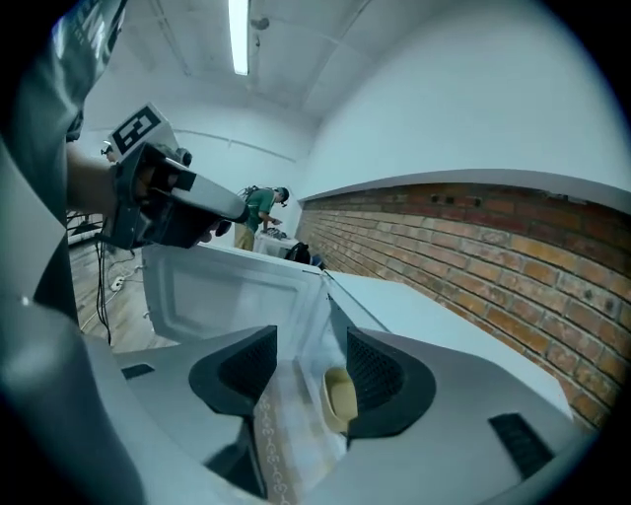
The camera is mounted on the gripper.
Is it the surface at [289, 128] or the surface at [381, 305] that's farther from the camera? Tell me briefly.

The surface at [289, 128] is further away.

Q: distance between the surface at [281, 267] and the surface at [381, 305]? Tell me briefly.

The distance is about 6.4 inches.

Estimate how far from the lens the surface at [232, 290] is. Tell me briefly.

About 9.5 inches.

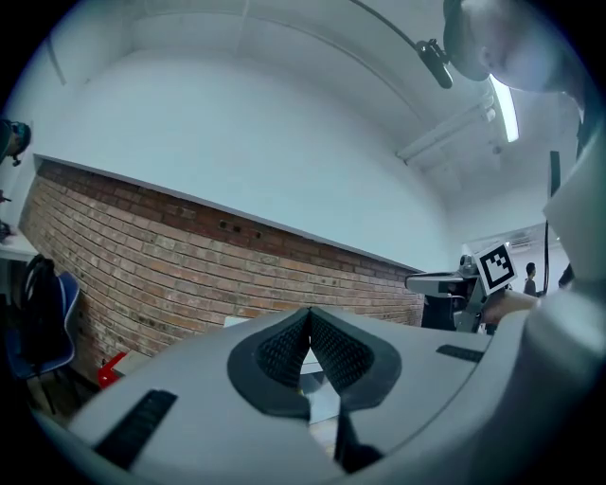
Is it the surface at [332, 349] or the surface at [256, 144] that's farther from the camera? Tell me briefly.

The surface at [256, 144] is further away.

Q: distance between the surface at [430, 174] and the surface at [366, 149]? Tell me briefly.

The distance is about 70.0 inches.

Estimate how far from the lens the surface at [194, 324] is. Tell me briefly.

About 21.6 inches.

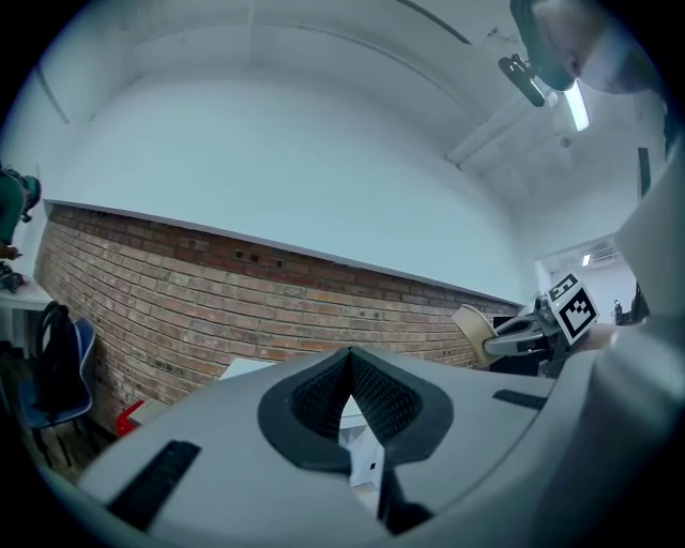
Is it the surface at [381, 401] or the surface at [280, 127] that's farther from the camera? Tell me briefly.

The surface at [280, 127] is further away.

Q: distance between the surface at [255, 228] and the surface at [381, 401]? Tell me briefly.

The distance is about 27.3 inches.

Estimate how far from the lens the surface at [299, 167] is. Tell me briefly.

About 28.2 inches.

